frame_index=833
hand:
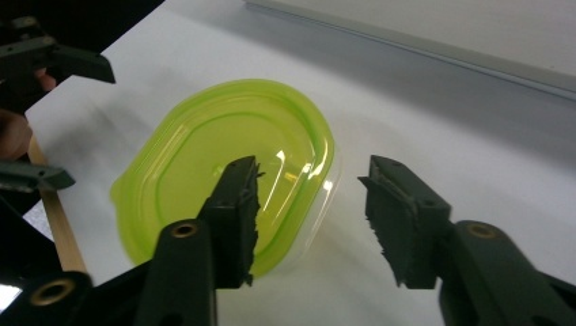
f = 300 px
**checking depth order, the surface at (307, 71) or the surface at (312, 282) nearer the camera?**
The surface at (312, 282) is in front.

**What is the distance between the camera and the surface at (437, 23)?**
That's 19.3cm.

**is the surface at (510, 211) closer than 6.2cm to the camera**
No.

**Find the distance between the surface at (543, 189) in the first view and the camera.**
About 14.1cm from the camera.

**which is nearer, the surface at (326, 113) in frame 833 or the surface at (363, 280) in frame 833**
Going with the surface at (363, 280) in frame 833.

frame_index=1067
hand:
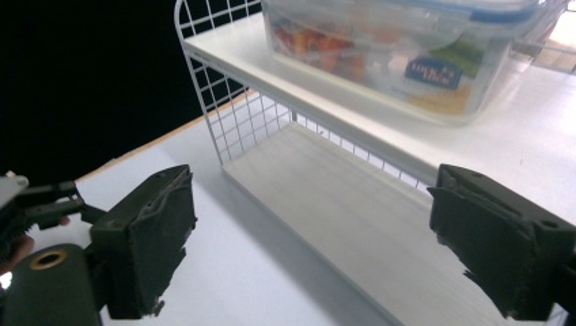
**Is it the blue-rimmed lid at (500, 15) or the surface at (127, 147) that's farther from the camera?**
It's the surface at (127, 147).

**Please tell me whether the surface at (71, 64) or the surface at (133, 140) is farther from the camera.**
The surface at (133, 140) is deeper.

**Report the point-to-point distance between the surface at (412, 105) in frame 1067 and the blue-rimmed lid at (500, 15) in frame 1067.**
Estimated: 6.4cm.

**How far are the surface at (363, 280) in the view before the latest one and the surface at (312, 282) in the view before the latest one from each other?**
They're about 2.7cm apart.

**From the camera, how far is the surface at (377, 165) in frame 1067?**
The camera is 41.7cm from the surface at (377, 165) in frame 1067.

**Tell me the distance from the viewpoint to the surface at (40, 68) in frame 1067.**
Estimated at 94.0cm.

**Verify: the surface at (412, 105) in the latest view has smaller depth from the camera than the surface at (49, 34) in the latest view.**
Yes.

